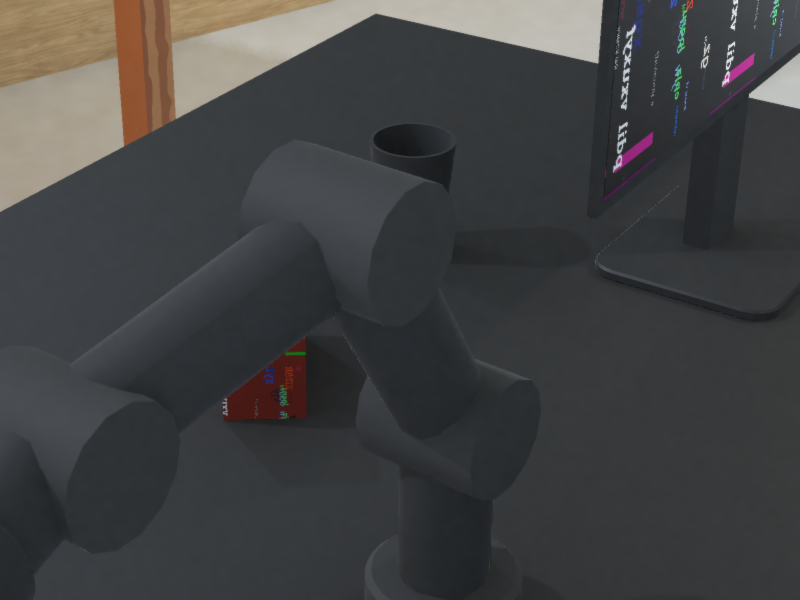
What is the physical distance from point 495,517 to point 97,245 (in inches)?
20.49

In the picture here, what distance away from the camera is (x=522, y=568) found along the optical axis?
3.678 feet

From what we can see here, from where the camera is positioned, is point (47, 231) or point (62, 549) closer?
point (62, 549)

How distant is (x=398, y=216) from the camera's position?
81.8 cm

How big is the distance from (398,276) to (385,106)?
0.987m

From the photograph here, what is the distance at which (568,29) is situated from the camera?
4.497 meters

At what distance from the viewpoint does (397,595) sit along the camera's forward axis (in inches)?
40.96

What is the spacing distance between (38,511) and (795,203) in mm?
1006

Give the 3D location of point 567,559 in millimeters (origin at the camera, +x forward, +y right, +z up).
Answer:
(1130, 111, -172)

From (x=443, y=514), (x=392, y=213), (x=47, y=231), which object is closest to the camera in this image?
(x=392, y=213)

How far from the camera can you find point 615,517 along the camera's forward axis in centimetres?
117.2

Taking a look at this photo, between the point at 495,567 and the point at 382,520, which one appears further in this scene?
the point at 382,520

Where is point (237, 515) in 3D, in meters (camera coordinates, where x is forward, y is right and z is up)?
(1.168, -0.112, -0.148)

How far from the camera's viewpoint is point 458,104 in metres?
1.810

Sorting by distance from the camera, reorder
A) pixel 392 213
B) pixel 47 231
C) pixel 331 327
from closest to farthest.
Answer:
pixel 392 213, pixel 331 327, pixel 47 231

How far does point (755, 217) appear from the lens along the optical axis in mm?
1560

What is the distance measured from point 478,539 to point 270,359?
25.5 cm

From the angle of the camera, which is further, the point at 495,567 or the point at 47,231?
the point at 47,231

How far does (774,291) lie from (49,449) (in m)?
0.830

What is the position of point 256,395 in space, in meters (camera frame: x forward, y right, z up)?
(1.261, -0.106, -0.071)

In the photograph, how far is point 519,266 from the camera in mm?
1491

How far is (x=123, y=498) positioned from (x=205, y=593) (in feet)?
1.059

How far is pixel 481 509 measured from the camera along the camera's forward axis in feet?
3.336
